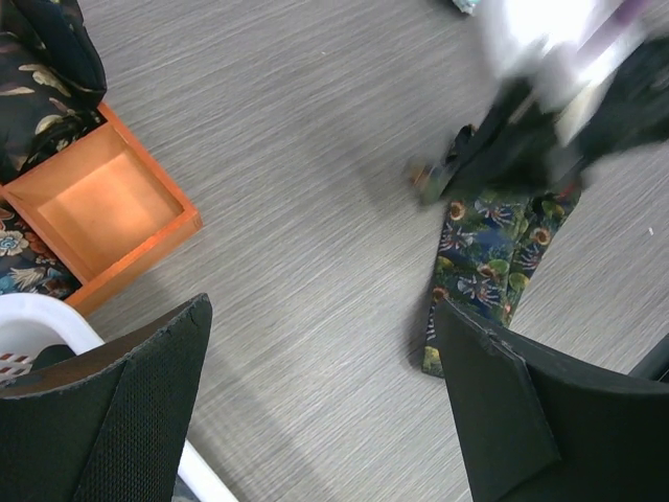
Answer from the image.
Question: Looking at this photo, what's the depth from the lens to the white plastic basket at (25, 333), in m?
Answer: 0.220 meters

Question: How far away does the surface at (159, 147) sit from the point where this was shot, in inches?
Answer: 13.5 inches

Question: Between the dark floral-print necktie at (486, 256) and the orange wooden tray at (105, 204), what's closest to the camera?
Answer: The orange wooden tray

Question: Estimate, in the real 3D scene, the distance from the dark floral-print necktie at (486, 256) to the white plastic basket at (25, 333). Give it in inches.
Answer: 13.8 inches

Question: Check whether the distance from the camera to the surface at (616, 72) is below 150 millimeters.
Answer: No

